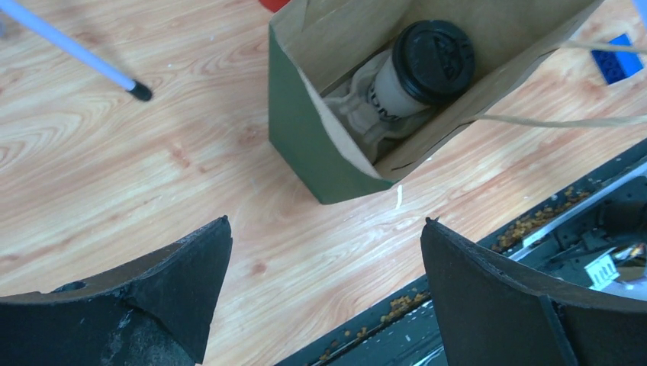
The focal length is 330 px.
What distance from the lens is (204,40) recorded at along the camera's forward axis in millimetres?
426

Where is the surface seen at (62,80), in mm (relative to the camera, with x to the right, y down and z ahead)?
(-320, -127, 390)

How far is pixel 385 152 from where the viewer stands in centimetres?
42.0

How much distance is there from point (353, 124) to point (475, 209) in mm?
221

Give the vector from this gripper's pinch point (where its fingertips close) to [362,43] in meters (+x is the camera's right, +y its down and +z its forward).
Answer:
(0.036, -0.167, 0.196)

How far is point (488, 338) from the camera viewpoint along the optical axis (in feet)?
0.287

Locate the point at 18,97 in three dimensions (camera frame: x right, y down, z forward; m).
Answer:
(-0.362, -0.103, 0.380)

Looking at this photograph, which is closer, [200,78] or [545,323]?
[545,323]

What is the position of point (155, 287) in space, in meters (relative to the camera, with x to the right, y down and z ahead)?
(-0.044, 0.026, 0.082)

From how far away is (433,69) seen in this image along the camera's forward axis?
0.326 m

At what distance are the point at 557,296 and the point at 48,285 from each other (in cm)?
48.3

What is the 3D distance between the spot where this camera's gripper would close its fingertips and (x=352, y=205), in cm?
29.6

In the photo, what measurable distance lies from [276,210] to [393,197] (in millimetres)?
160

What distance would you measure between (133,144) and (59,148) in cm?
8.1

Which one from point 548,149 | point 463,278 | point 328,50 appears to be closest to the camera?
point 463,278

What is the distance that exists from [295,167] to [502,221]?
0.316 meters

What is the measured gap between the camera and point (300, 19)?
0.665 feet

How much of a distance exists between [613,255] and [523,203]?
183mm

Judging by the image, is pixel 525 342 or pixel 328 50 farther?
pixel 328 50

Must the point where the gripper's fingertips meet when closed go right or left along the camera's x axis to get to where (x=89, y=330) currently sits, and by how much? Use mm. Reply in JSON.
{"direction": "left", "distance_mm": 42}

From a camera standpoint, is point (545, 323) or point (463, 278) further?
point (463, 278)

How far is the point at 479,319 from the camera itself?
93 millimetres

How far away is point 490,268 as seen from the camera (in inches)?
3.60

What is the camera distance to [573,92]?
1.729 feet

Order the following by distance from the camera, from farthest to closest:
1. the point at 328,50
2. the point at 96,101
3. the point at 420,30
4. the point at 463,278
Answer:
the point at 96,101, the point at 420,30, the point at 328,50, the point at 463,278

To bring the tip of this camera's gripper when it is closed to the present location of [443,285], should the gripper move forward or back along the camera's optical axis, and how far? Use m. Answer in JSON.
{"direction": "back", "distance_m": 0.029}

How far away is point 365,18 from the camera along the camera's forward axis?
0.940ft
